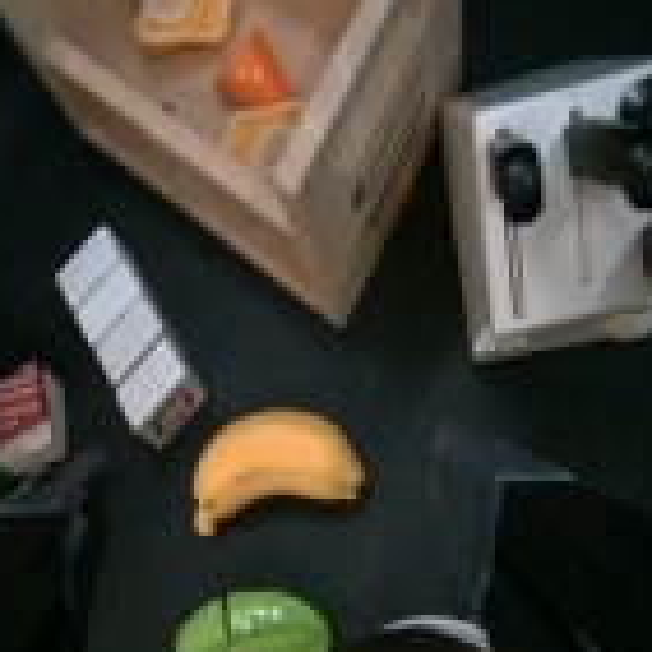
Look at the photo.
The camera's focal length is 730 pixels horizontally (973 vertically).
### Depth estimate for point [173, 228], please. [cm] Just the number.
44.5

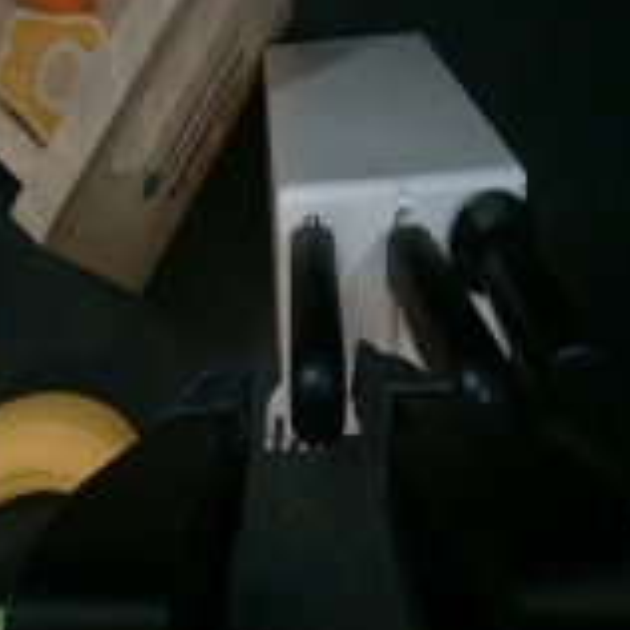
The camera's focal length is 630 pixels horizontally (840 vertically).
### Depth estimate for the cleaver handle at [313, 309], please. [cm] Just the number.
14.5

